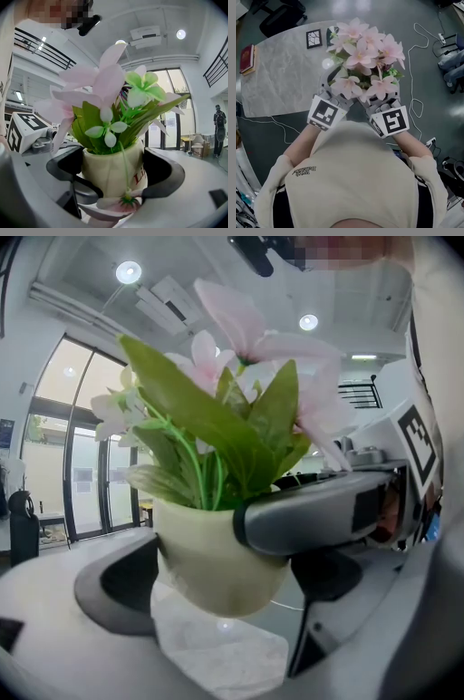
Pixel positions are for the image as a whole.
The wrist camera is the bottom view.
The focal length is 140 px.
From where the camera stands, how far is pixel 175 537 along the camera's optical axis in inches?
3.19

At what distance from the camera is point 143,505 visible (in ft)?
9.860

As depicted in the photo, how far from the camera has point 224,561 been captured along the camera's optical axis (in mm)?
72

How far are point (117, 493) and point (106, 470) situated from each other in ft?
1.913

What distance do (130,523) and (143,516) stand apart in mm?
355

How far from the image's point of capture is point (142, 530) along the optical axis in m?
2.636

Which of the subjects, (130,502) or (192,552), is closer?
(192,552)

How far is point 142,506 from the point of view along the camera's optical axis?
2.970 metres

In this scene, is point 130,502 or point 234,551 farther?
point 130,502

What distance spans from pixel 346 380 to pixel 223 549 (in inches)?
218.79

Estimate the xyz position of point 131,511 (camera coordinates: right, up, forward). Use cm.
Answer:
(-242.4, -107.0, 279.3)

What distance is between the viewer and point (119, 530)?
241.1 centimetres

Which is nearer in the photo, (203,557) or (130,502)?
(203,557)

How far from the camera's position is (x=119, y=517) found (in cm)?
251.1

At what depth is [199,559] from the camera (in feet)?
0.244

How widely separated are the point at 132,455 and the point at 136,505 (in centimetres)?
124.5

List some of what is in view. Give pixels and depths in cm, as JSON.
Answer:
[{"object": "pale pot", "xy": [212, 557], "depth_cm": 7.2}]

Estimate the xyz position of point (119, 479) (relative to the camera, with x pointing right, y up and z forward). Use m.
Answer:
(-2.597, -0.264, 2.616)
